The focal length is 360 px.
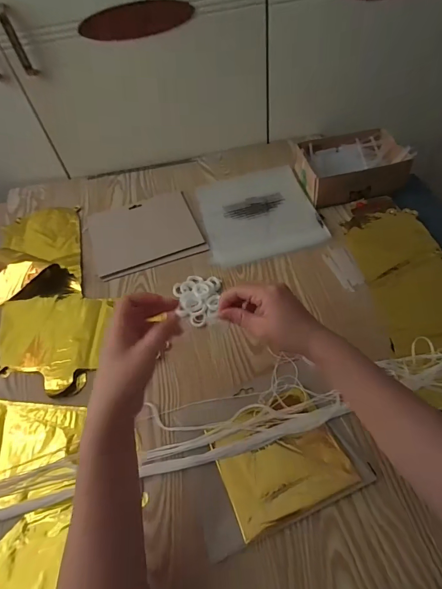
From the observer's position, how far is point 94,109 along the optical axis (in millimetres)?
684

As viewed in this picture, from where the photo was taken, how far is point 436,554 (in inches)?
14.39

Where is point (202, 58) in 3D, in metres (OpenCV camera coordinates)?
(-0.034, -0.442, 0.649)

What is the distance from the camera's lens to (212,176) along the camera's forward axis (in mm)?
774

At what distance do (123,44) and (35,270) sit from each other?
424 mm

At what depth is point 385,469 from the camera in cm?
41.1

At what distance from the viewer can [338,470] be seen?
41.1 centimetres

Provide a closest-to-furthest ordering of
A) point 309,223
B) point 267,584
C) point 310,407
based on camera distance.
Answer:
point 267,584
point 310,407
point 309,223

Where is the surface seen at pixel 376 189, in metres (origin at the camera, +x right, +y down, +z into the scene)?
(0.306, -0.208, 0.686)

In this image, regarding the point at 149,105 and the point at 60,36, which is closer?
the point at 60,36

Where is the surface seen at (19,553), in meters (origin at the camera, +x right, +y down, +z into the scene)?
(-0.217, 0.280, 0.406)

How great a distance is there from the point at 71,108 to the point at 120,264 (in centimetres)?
32.2

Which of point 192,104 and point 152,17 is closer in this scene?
point 152,17

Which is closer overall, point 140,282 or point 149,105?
point 140,282

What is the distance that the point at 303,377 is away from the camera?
0.48 meters

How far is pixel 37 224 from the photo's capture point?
721 mm

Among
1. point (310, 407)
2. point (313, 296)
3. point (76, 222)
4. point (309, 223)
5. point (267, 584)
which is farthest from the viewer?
point (76, 222)

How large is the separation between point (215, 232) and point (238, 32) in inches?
14.59

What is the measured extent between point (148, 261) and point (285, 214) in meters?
0.27

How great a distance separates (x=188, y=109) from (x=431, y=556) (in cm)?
76.9

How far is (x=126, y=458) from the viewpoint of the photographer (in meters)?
0.33

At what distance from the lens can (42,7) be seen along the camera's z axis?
0.57 meters

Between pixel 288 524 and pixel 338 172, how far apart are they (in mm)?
568
